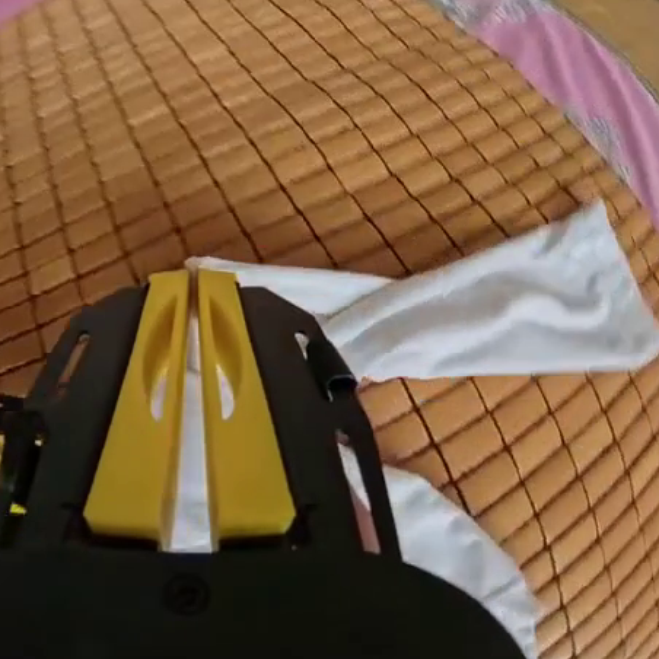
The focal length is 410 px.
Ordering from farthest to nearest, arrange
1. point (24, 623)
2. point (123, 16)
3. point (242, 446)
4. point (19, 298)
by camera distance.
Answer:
1. point (123, 16)
2. point (19, 298)
3. point (242, 446)
4. point (24, 623)

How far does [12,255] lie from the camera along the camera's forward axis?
20.8 centimetres

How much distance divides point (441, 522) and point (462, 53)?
1.133 feet

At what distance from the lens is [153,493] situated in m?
0.06

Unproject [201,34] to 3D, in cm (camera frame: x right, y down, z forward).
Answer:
(-9.5, -25.8, 28.4)

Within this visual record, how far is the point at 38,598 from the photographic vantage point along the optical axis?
38mm

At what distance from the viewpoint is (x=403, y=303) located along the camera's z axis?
0.22 metres

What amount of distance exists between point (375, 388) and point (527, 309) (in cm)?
10.0

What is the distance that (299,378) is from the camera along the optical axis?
8.6 cm

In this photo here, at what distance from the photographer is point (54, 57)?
26.6 cm

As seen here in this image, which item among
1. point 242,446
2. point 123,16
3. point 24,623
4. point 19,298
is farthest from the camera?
point 123,16

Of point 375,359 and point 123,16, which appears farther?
point 123,16

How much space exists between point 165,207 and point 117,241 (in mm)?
37

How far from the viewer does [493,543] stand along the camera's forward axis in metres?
0.20

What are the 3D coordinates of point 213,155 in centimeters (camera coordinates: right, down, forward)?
(-7.2, -11.5, 24.6)

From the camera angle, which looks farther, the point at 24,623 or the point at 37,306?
the point at 37,306

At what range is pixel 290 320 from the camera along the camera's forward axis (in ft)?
0.32

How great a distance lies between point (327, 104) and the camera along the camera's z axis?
0.27 meters

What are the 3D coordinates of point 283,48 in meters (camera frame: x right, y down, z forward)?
(-0.023, -0.226, 0.284)

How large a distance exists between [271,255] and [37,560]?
202 mm

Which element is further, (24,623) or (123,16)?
(123,16)

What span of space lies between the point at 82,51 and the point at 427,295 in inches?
14.32

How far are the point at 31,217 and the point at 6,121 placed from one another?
0.12m
